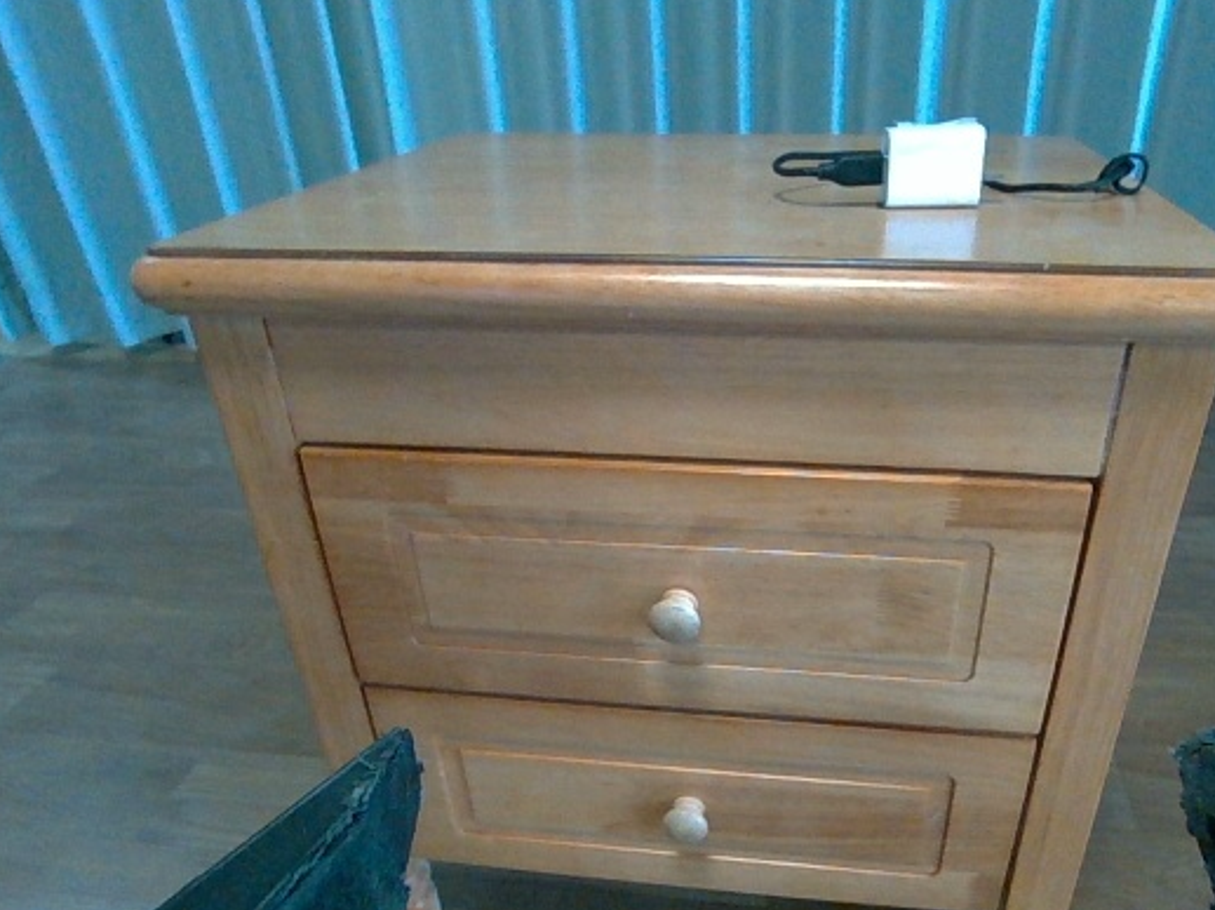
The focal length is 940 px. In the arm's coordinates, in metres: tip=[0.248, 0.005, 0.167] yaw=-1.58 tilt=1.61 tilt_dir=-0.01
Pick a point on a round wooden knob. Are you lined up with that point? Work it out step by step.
Round wooden knob: pixel (678, 619)
Where the gripper would land, going straight down: below the picture
Error right in the picture ≈ -0.031 m
Error up in the picture ≈ 0.304 m
Picture right, in the arm's axes = (cos(yaw), sin(yaw)) = (cos(-1.58), sin(-1.58)) = (-0.009, -1.000)
Picture up, in the arm's axes = (-sin(yaw), cos(yaw)) = (1.000, -0.009)
Move = error right · picture right + error up · picture up = -0.031 · (-0.009, -1.000) + 0.304 · (1.000, -0.009) = (0.304, 0.028) m
Target = tip + move = (0.248, 0.005) + (0.304, 0.028) = (0.552, 0.033) m
Distance to move = √(0.304² + 0.028²) = 0.305 m
Lined up (within 0.02 m)? 0.305 ≥ 0.02, so no
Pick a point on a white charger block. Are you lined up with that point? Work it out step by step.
White charger block: pixel (936, 161)
Where the gripper would land, going straight down: below the picture
Error right in the picture ≈ 0.102 m
Error up in the picture ≈ 0.419 m
Picture right, in the arm's axes = (cos(yaw), sin(yaw)) = (cos(-1.58), sin(-1.58)) = (-0.009, -1.000)
Picture up, in the arm's axes = (-sin(yaw), cos(yaw)) = (1.000, -0.009)
Move = error right · picture right + error up · picture up = 0.102 · (-0.009, -1.000) + 0.419 · (1.000, -0.009) = (0.418, -0.106) m
Target = tip + move = (0.248, 0.005) + (0.418, -0.106) = (0.666, -0.101) m
Distance to move = √(0.418² + (-0.106)²) = 0.431 m
Lined up (within 0.02 m)? 0.431 ≥ 0.02, so no
